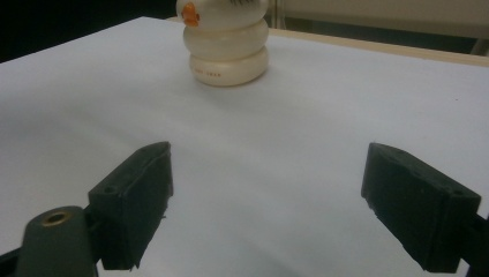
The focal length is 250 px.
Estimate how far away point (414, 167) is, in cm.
7.7
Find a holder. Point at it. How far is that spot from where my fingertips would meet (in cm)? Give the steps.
Where the fingertips would meet: pixel (264, 152), depth ≈ 11.2 cm
Holder: pixel (227, 52), depth ≈ 27.7 cm
Ahead = object depth − fingertip depth = 27.7 − 11.2 = 16.5 cm
Right of the fingertips ≈ -2.7 cm
Down from the fingertips ≈ -10.1 cm
Total distance = √(ahead² + right² + down²) = √(16.5² + (-2.7)² + (-10.1)²) = 19.5 cm
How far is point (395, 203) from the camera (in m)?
0.082
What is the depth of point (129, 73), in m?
0.359
